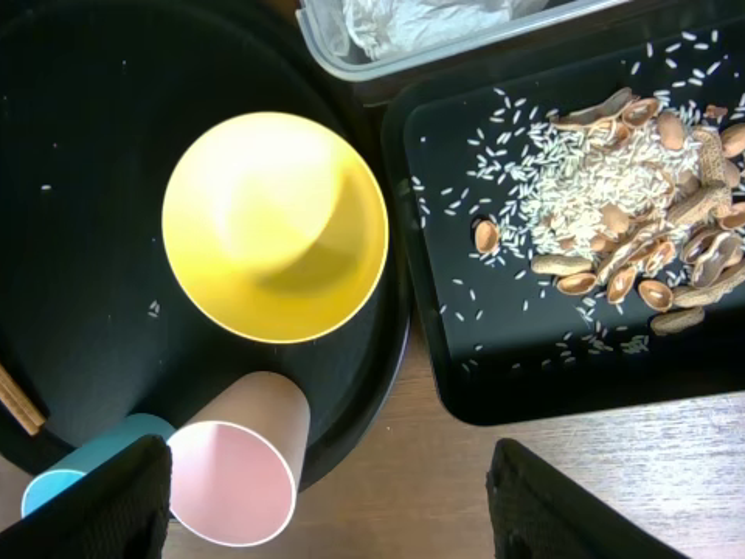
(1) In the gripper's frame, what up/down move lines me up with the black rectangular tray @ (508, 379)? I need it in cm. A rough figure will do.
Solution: You'd move 11 centimetres down.
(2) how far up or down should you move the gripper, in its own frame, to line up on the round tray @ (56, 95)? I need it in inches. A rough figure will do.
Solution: It's 2 inches up in the gripper's frame.
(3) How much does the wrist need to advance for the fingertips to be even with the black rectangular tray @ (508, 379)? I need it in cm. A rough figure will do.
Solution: I'd say 18 centimetres.
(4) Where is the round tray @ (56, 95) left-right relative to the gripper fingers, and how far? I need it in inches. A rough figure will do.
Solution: Something like 7 inches left.
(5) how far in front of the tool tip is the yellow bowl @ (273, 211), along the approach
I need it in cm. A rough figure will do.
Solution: 22 centimetres from the fingertips.
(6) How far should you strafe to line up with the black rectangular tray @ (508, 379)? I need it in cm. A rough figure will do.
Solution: Best guess: 11 centimetres right.
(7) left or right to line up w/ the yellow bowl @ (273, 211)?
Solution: It's left for the yellow bowl @ (273, 211).
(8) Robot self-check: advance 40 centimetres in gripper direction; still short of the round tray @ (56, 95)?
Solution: no
